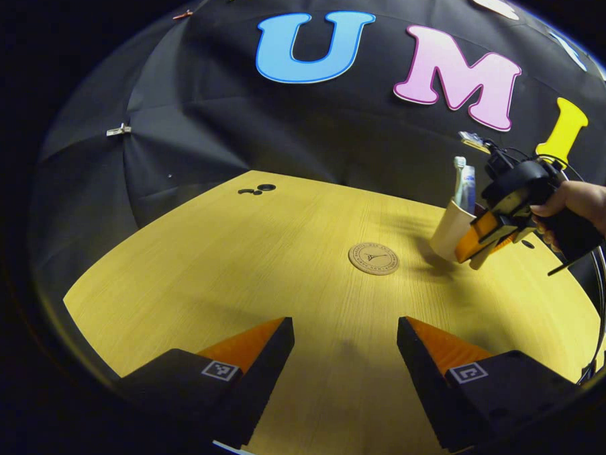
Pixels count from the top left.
| depth at the spot at pixel 208,281 | 10.5 in. |
| distance from camera to the spot at pixel 219,145 | 23.6 in. |
| depth at the spot at pixel 232,267 | 11.7 in. |
| straight-line distance the spot at pixel 196,111 to the spot at pixel 211,203 | 14.7 in. |
| nearer of the spot at pixel 196,111 and the spot at pixel 244,285 | The spot at pixel 244,285. |
